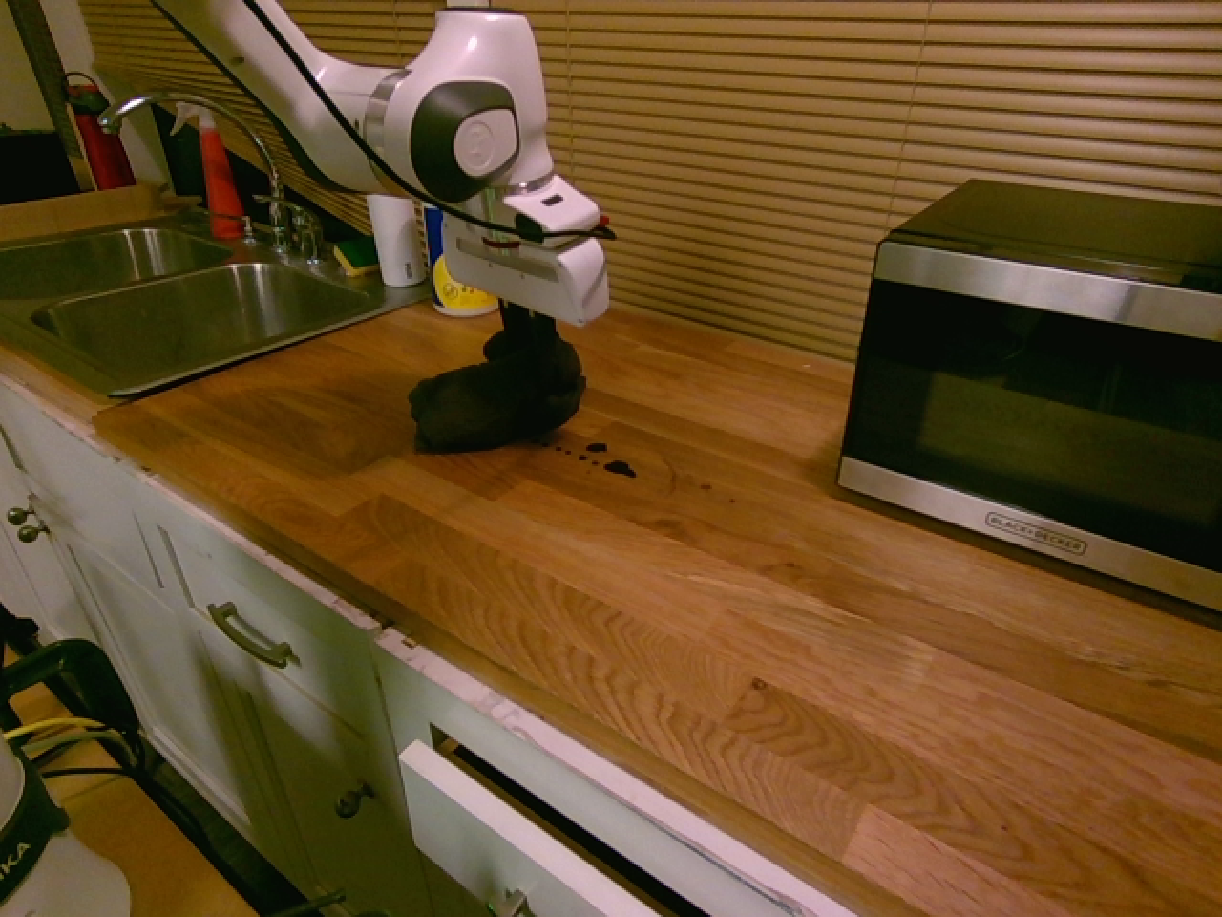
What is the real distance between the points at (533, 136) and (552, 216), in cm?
6.7
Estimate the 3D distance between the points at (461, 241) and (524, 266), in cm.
9.0
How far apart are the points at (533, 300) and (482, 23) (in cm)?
23.1
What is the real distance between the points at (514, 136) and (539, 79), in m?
0.07
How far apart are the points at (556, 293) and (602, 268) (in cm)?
4.8
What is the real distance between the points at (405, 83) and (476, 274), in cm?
23.1
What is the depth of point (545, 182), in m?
0.65
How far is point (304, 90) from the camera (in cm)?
56.8
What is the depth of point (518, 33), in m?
0.58
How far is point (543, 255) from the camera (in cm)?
65.5
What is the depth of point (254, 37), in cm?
51.8
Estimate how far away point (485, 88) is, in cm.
55.6
